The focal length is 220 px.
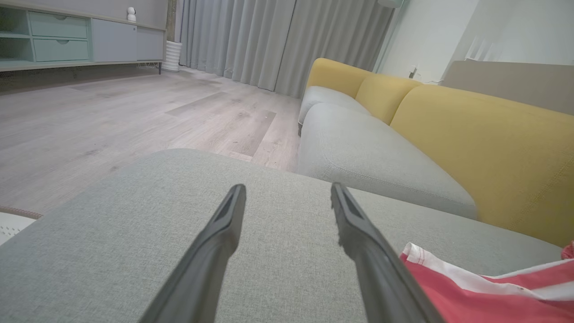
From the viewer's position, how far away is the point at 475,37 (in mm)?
1528

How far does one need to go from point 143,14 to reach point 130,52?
2.833ft

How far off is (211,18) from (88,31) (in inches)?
85.43

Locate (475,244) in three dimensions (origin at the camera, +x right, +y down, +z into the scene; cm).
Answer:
(33.8, 14.8, 37.4)

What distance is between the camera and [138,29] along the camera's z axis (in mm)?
2099

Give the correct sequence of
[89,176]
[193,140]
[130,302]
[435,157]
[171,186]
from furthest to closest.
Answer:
[193,140], [435,157], [89,176], [171,186], [130,302]

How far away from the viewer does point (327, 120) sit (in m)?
1.10

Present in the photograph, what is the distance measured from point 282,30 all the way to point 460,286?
3.82m

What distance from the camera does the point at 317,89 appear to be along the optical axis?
238.7 cm

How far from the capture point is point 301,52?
350.5 cm

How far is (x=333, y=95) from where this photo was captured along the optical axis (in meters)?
2.21

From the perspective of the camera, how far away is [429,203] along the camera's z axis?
666mm

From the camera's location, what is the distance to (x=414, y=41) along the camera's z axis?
2.32m

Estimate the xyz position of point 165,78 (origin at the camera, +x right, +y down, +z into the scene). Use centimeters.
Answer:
(-140.8, -95.5, 254.6)

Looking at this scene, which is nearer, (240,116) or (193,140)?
(193,140)

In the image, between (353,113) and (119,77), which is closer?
(353,113)

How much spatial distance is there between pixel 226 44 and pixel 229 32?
0.18m

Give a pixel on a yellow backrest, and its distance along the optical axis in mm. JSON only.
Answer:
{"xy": [484, 147], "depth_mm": 796}
